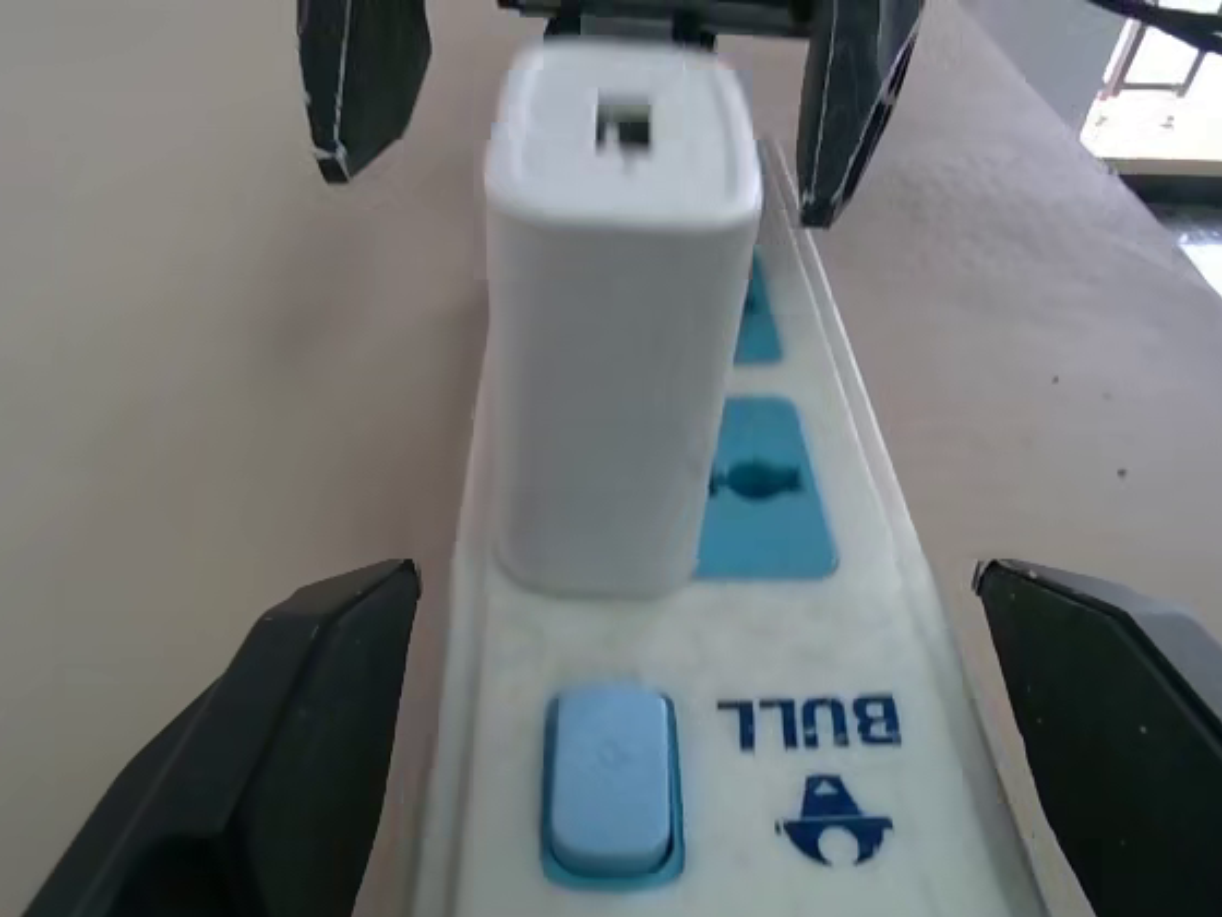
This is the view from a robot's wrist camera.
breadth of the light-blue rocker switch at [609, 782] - 0.5 in
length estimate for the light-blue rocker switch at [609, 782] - 0.8 in
